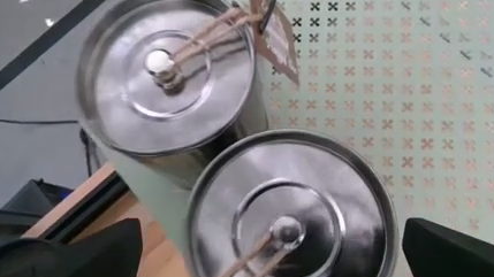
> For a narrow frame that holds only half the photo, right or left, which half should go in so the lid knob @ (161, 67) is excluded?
right
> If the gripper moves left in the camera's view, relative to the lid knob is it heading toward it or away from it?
toward it
